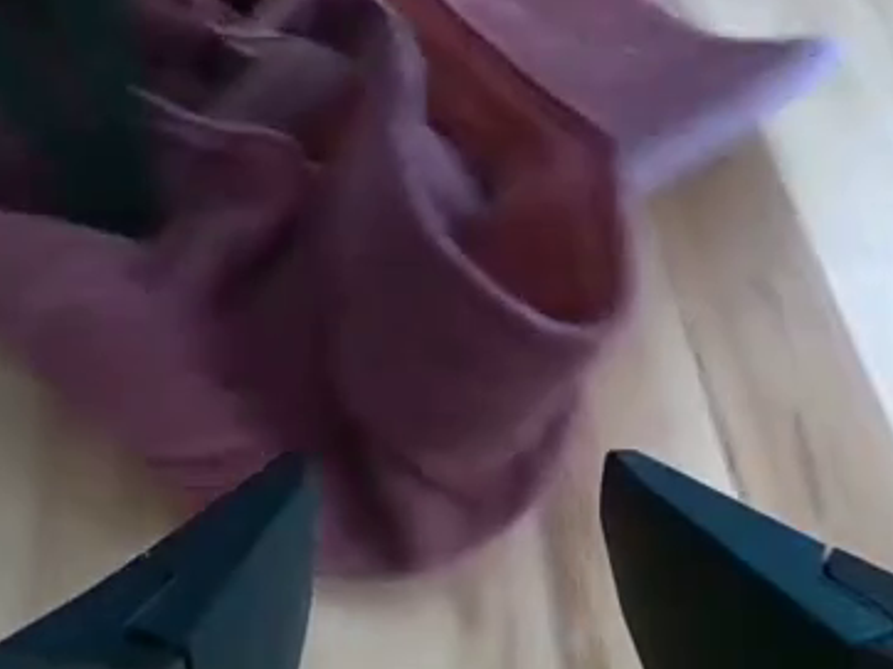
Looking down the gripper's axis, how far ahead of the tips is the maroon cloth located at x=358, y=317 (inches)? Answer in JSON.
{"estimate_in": 1.8}
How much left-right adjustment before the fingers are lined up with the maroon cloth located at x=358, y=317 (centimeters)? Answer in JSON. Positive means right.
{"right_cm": -1.8}
